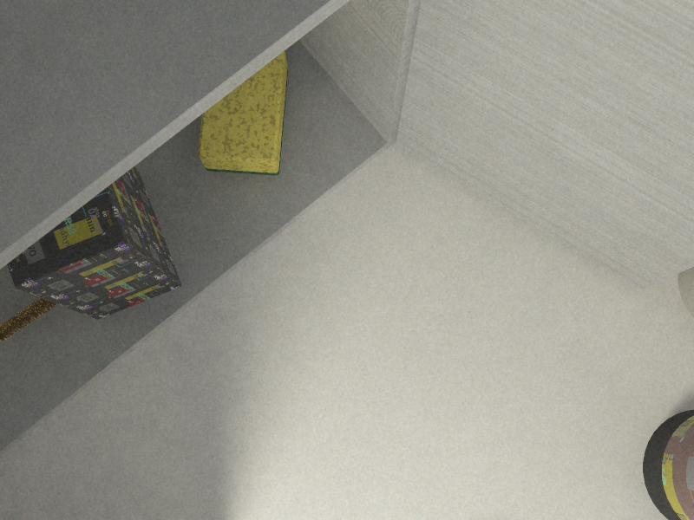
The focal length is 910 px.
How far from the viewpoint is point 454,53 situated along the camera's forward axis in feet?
1.601

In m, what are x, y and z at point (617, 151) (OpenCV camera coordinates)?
(0.144, -0.058, 0.482)

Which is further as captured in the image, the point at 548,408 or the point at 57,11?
the point at 548,408

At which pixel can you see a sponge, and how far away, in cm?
[247, 124], 64.4 cm

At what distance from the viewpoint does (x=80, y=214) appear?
1.640 ft

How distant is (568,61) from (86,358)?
40.6 centimetres

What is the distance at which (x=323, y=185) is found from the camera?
67.5 centimetres

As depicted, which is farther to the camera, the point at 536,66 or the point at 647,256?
the point at 647,256

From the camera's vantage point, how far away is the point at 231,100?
64.6cm

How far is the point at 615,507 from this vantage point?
64.9 centimetres

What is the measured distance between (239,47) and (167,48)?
0.098 ft

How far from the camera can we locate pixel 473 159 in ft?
2.051

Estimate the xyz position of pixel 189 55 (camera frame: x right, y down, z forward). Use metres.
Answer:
(-0.065, -0.085, 0.376)

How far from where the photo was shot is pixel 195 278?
2.175ft

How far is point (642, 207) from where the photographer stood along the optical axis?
53.1cm

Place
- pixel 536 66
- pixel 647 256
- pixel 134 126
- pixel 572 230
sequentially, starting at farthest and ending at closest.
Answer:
pixel 572 230 > pixel 647 256 > pixel 536 66 > pixel 134 126

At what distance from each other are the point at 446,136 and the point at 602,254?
0.145 m

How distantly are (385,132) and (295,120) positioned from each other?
0.234 ft
